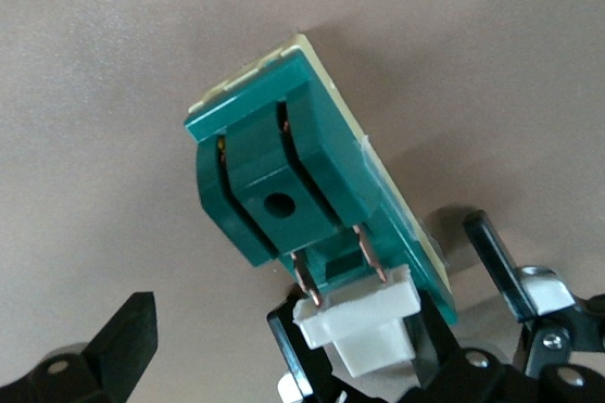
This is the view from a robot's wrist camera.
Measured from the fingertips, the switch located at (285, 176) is 75 mm away.
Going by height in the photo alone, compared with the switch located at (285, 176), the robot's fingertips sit lower.
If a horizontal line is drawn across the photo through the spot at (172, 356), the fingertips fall above it.
